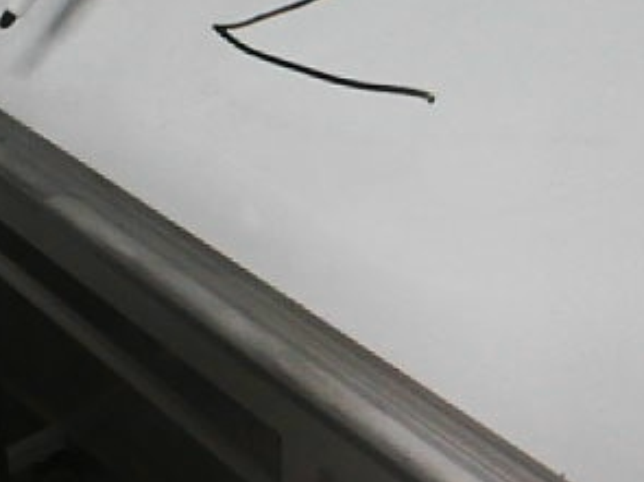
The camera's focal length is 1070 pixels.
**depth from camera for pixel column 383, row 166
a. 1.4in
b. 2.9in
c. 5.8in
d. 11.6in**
d. 11.6in

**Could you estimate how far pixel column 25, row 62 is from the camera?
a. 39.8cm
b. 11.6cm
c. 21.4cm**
a. 39.8cm

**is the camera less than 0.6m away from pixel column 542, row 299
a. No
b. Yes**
b. Yes

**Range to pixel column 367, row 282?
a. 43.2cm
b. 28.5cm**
b. 28.5cm

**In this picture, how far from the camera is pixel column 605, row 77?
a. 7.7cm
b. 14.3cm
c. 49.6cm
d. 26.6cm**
d. 26.6cm

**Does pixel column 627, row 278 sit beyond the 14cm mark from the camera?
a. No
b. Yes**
b. Yes

